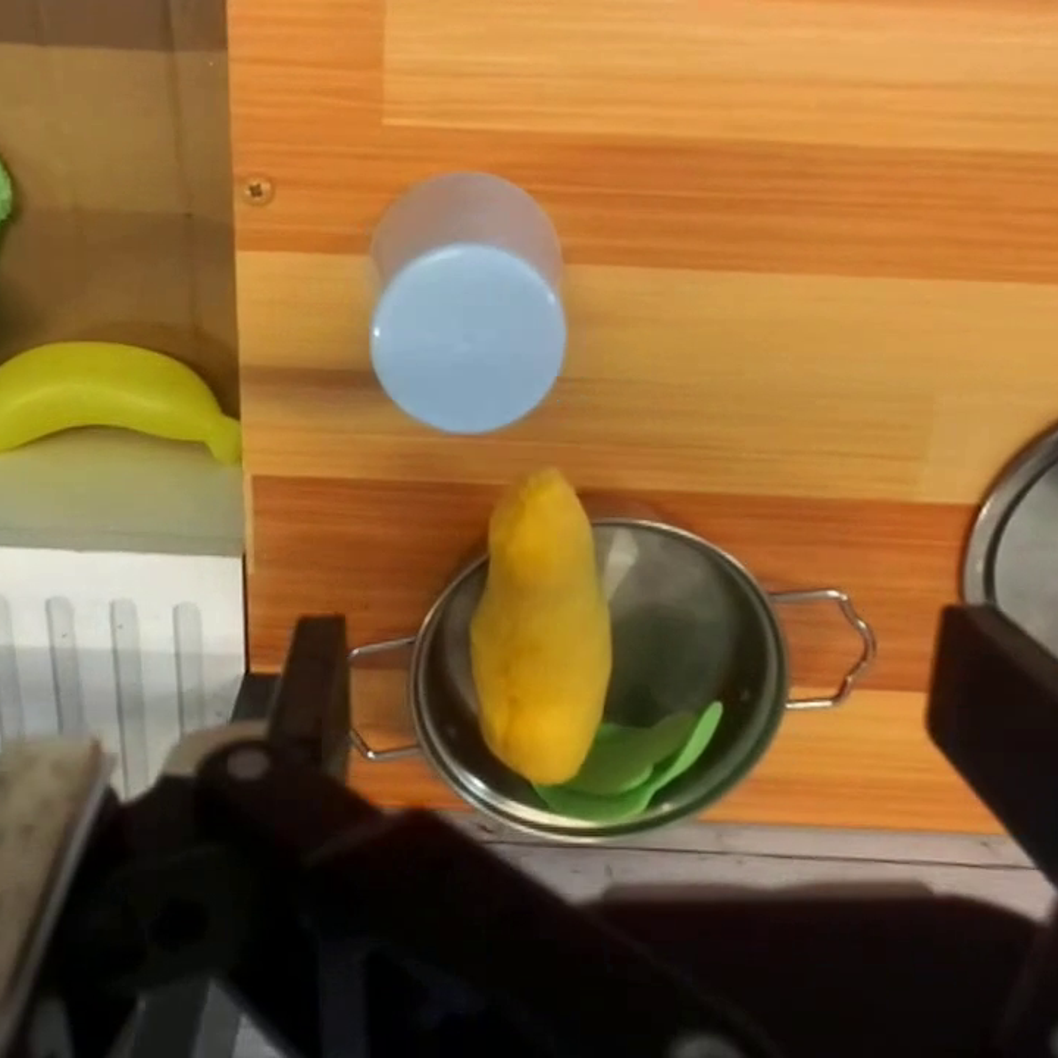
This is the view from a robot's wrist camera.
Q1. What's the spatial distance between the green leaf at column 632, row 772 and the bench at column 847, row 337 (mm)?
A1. 125 millimeters

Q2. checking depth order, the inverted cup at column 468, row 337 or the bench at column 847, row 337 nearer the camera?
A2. the inverted cup

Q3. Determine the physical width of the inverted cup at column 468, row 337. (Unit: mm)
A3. 36 millimeters

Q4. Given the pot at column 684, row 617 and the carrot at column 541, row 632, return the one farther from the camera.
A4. the pot

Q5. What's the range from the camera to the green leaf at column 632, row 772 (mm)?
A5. 280 millimeters

